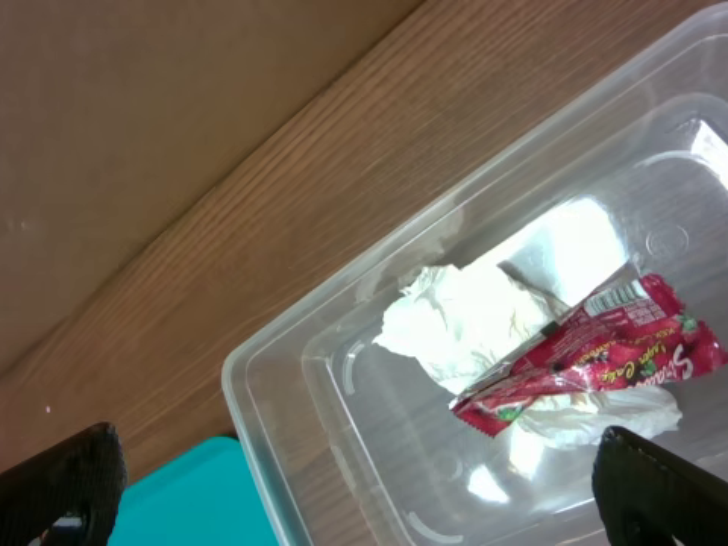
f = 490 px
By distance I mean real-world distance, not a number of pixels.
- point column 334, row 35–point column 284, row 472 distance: 32.0 cm.
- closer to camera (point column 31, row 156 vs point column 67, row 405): Point column 31, row 156.
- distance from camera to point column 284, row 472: 35.7 cm.
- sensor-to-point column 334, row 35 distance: 35.6 cm.
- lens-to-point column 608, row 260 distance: 29.7 cm.
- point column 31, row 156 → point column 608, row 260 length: 38.5 cm.
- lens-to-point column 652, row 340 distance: 24.8 cm.
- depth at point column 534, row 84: 32.7 cm.
